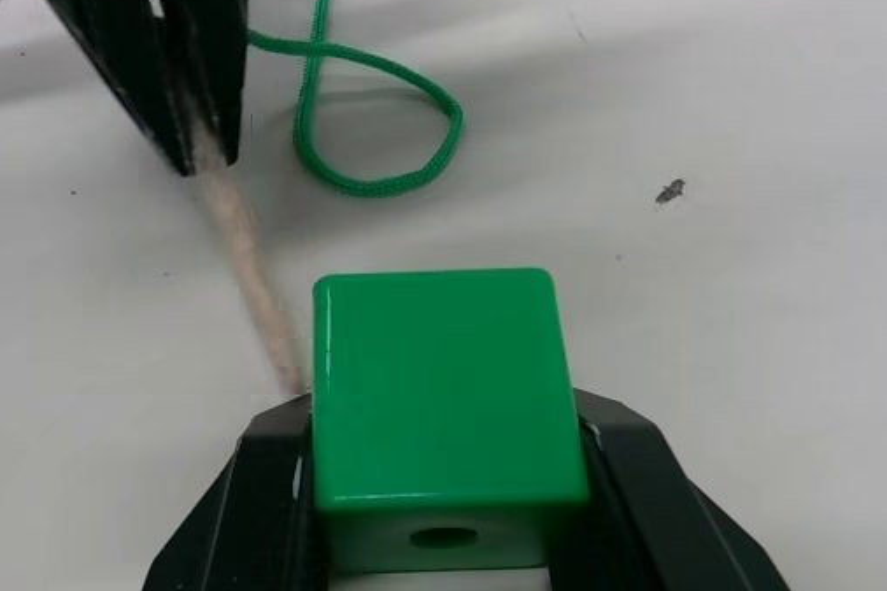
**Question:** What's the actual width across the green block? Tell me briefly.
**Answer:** It's about 2.6 centimeters across.

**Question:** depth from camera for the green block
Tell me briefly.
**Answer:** 6.9 centimeters.

